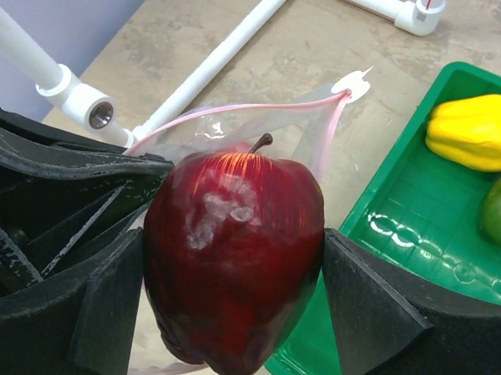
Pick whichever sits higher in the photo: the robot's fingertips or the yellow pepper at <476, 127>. The yellow pepper at <476, 127> is higher in the photo.
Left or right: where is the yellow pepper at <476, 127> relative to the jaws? For the yellow pepper at <476, 127>, it's right.
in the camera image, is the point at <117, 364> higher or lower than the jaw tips In the camera image, the point at <117, 364> appears lower than the jaw tips.
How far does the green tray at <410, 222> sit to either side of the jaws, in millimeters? That's 187 mm right.
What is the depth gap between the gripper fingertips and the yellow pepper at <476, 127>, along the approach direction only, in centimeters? Looks like 20 cm.
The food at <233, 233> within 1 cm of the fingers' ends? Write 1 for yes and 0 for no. 0
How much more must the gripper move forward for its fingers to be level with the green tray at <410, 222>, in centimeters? Roughly 15 cm ahead of the tips.
